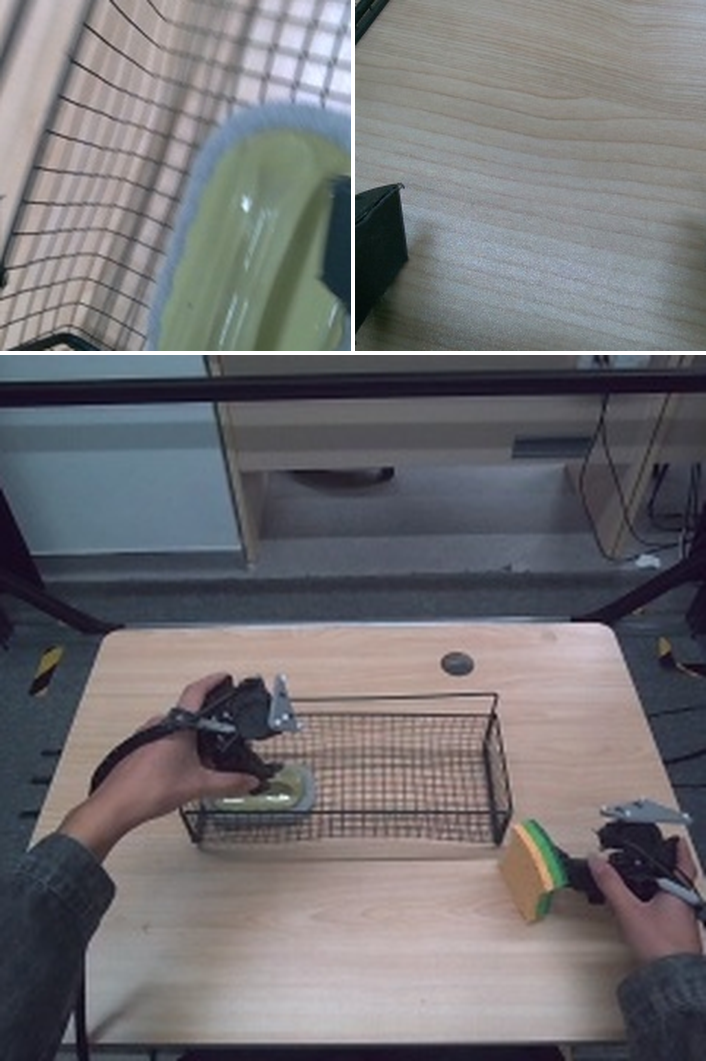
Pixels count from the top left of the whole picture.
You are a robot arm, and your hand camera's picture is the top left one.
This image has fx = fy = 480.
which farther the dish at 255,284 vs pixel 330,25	pixel 330,25
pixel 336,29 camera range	20.7 cm
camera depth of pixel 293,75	21.2 cm
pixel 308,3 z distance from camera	21.2 cm
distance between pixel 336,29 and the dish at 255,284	11.2 cm
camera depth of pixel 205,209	18.4 cm
